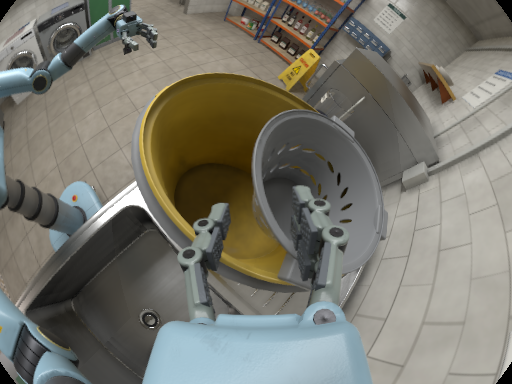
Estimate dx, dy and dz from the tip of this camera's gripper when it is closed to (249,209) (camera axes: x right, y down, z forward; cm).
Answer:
(-2.0, 2.5, 32.7)

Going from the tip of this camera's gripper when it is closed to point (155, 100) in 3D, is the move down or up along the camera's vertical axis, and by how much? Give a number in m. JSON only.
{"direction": "up", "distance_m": 0.130}

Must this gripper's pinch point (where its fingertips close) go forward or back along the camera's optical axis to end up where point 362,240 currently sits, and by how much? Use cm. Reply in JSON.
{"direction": "forward", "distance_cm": 8.4}

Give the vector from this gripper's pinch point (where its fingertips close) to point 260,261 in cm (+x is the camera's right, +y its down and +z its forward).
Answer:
(0.6, 12.8, 23.1)

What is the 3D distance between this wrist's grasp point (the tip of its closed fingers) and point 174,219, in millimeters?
78

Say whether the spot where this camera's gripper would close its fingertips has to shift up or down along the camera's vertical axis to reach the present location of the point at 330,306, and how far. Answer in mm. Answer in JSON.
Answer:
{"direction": "down", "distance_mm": 19}

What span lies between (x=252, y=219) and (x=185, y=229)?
317 millimetres

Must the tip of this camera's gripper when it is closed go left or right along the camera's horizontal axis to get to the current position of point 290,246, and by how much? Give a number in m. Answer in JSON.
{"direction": "right", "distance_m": 0.029}

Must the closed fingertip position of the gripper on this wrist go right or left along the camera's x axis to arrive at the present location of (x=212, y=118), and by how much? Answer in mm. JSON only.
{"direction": "left", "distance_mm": 84}

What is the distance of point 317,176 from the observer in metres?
0.33

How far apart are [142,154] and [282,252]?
35.3cm

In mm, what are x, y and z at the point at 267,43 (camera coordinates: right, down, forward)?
(188, -2431, 2349)

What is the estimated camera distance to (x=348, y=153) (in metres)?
0.28

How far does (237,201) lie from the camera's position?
46.6cm

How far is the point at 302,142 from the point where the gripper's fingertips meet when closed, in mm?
184

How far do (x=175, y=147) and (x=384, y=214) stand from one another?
375 millimetres

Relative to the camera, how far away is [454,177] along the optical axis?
14.98 inches

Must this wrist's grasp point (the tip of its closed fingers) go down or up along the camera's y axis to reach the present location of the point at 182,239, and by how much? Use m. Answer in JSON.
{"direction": "down", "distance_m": 0.029}

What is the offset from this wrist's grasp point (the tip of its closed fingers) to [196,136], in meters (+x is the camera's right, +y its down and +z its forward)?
(-0.122, -0.130, 0.200)

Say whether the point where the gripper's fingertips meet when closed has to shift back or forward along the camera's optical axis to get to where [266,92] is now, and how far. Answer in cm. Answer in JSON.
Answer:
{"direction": "forward", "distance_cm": 13.2}
